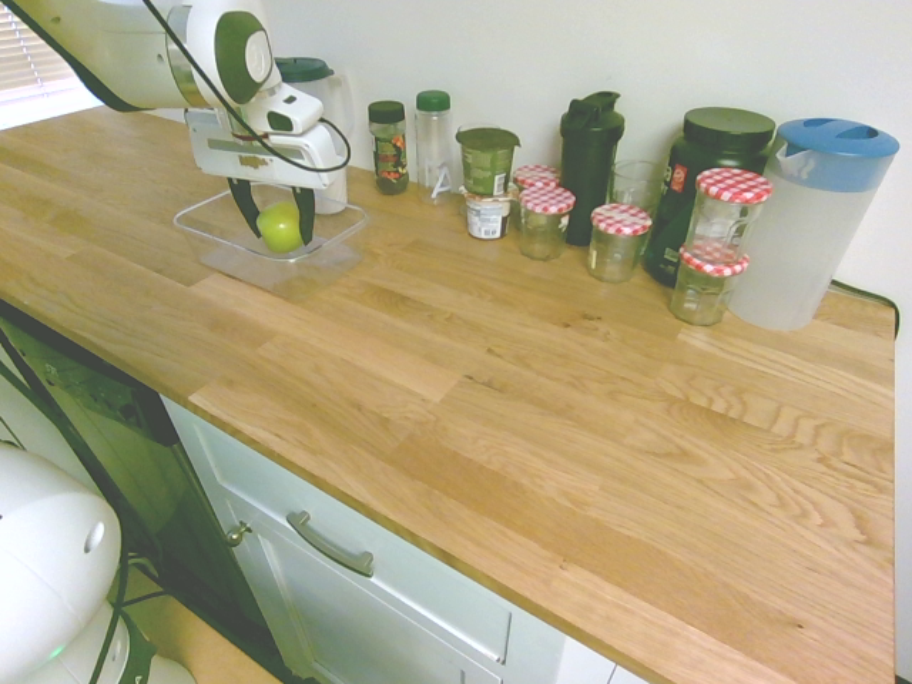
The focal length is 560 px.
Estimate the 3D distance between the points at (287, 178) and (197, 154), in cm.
13.0
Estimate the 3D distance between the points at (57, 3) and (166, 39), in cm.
8.9
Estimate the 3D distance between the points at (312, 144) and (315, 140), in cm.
0.7
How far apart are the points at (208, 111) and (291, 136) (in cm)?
13.0
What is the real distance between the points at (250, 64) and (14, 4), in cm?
18.9
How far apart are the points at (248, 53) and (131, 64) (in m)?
0.11
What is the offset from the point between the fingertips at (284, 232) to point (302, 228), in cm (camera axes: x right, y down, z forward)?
3.5, 0.0, -3.0
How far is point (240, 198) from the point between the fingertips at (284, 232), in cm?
7.5
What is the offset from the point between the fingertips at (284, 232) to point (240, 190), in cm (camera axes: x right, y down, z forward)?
-4.8, -5.1, -4.5
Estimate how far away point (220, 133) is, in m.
0.72
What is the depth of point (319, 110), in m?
0.70
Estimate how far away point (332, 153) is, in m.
0.72
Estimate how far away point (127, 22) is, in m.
0.53
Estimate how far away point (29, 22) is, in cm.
46.4
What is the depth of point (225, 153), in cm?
73.6
